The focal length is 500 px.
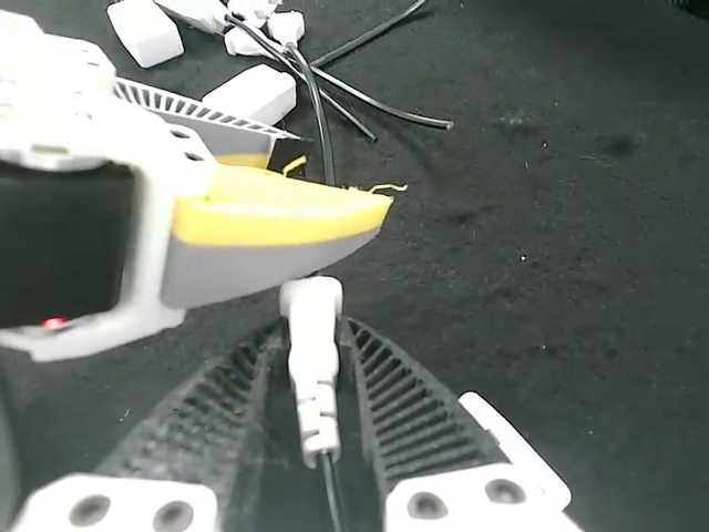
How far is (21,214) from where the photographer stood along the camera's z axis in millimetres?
76

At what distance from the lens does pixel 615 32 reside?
1.162 feet

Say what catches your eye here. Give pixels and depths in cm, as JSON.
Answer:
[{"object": "white two-prong plug", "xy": [311, 345], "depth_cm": 11.5}]

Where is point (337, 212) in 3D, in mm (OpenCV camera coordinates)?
(-3, -11, 114)

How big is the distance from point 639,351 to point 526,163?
4.56 inches

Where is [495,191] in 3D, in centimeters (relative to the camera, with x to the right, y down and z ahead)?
(7.9, -3.6, 27.2)

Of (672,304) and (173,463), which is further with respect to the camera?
(672,304)

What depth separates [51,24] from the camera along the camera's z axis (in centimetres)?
36.5

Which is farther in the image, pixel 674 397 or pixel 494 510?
pixel 674 397

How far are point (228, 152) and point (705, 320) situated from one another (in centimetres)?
22.3

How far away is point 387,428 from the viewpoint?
0.090 metres

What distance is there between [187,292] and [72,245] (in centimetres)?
2.2

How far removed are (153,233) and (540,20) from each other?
0.362 metres

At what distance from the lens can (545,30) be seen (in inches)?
13.98

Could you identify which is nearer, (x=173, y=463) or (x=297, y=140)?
(x=173, y=463)

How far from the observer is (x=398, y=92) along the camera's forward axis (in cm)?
31.7

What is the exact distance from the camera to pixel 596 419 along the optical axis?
0.674 feet

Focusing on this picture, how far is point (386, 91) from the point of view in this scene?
31.7cm
